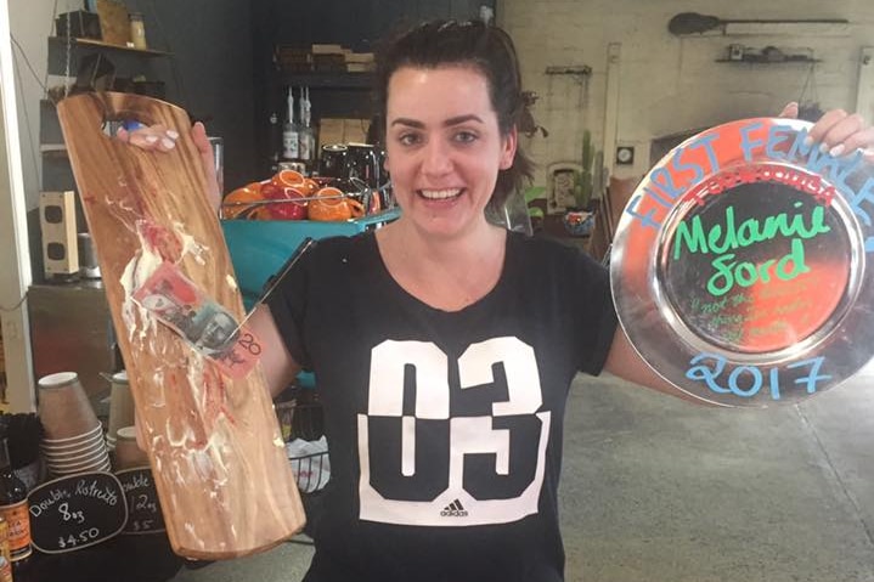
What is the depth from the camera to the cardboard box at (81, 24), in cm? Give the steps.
Edge pixels: (55, 21), (100, 26)
Real size across the line of sight ≈ 18.1 cm
Size in pixels = sqrt((100 - 55)^2 + (26 - 21)^2) = 45 px
Focal length ≈ 770 px
Distance from the camera = focal length * real size / size in pixels = 770 * 18.1 / 45 = 309.7 cm
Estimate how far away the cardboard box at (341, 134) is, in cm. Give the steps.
Edge pixels: (317, 134), (367, 134)
Real size across the line of sight ≈ 30.9 cm
Size in pixels = 367 - 317 = 50 px
Distance from the camera = focal length * real size / size in pixels = 770 * 30.9 / 50 = 475.9 cm
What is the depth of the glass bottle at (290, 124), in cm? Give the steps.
Edge pixels: (291, 87), (291, 160)
Real size across the line of sight ≈ 38.3 cm
Size in pixels = 160 - 87 = 73 px
Distance from the camera = focal length * real size / size in pixels = 770 * 38.3 / 73 = 404.0 cm
